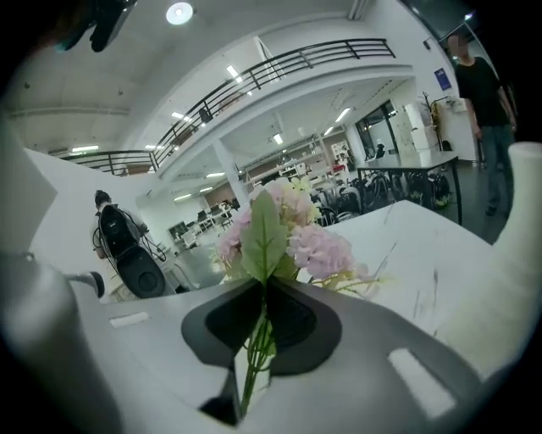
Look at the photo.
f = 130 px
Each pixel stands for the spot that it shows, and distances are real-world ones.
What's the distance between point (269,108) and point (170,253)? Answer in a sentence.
A straight line from point (269,108) to point (170,253) would be 3.05 m long.
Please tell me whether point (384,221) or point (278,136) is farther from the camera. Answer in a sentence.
As for point (384,221) and point (278,136), the farther away is point (278,136).
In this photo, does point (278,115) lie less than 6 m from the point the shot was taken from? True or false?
true
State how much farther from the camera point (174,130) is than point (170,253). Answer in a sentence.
Seen from the camera, point (174,130) lies further off than point (170,253) by about 1.37 m.
